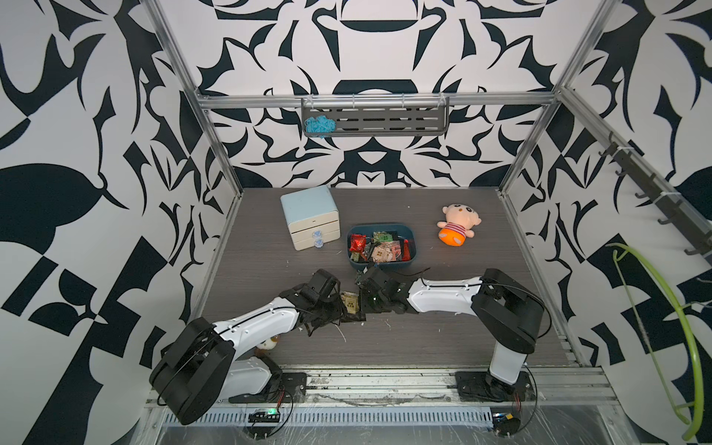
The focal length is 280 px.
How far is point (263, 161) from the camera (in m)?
1.149
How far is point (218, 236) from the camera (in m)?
1.116
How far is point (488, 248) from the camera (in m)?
1.039
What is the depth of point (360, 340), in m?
0.838
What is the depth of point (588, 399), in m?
0.740
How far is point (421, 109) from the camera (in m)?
0.991
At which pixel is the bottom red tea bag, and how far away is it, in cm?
(406, 257), 98.5 cm
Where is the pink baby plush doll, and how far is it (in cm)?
(461, 219), 102.5 cm
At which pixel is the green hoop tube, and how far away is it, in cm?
(615, 253), 72.3 cm
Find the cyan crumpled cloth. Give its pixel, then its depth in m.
(319, 126), 0.921 m
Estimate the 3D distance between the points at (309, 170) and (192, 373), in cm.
88.9
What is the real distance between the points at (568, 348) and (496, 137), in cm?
74.5
